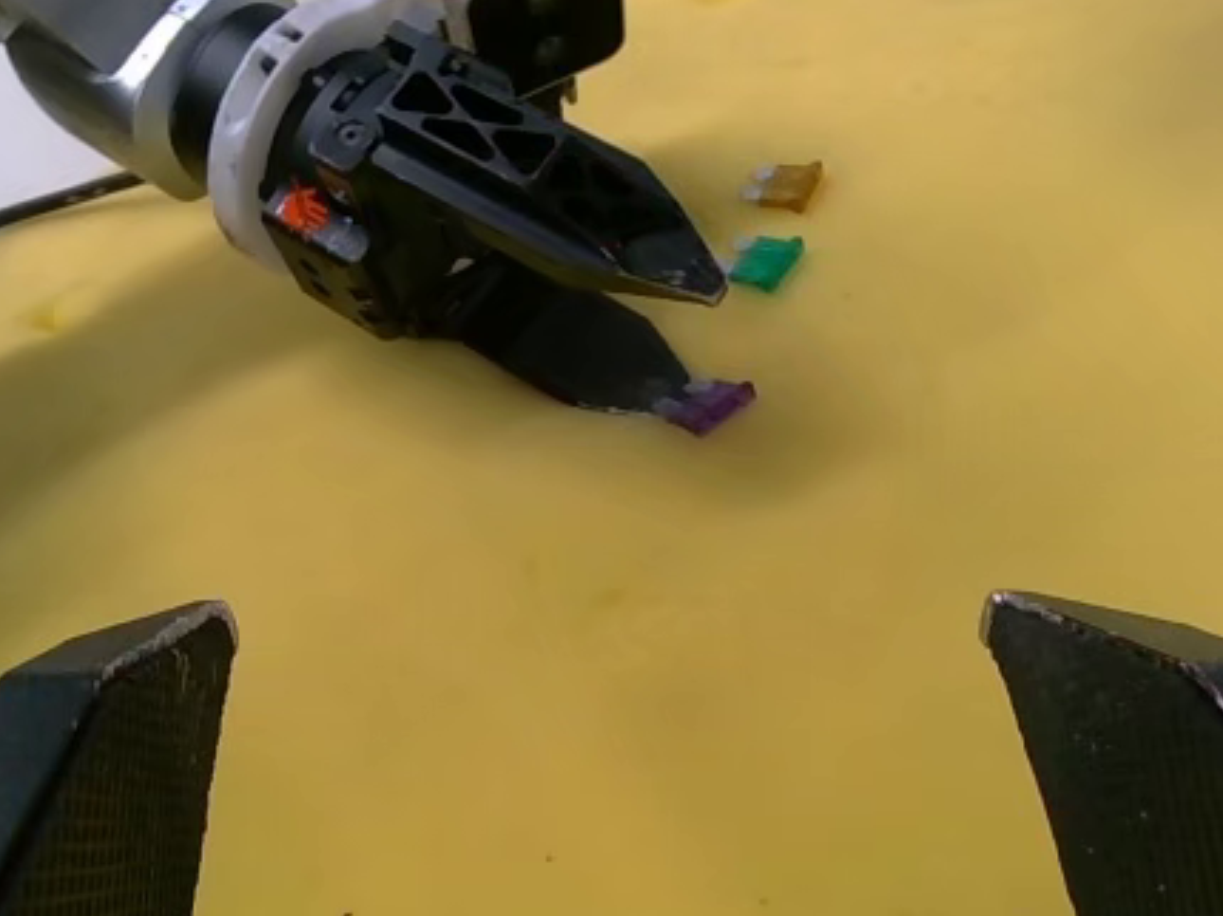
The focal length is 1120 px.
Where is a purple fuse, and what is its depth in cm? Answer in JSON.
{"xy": [698, 408], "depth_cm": 26.0}
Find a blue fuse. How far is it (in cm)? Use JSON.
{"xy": [769, 260], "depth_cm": 29.2}
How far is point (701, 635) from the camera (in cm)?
21.7
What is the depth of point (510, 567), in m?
0.24
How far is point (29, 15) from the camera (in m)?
0.26
